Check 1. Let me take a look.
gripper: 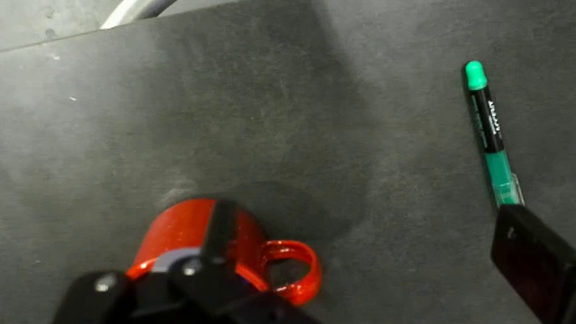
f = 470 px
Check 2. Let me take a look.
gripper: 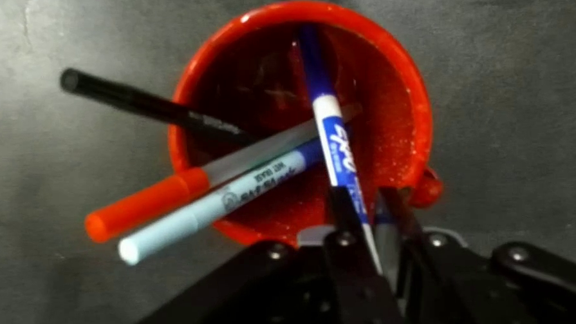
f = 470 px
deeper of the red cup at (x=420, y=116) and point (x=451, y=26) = point (x=451, y=26)
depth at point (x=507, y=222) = 10.6 in
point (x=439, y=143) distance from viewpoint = 10.0 in
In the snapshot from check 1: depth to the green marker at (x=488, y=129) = 11.1 in
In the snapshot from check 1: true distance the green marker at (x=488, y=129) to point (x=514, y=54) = 1.8 in
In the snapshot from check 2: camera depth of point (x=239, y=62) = 8.8 in
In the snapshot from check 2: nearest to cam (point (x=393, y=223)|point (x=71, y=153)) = point (x=393, y=223)
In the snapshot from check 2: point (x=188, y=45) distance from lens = 9.1 in
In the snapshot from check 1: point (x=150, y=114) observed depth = 11.0 in
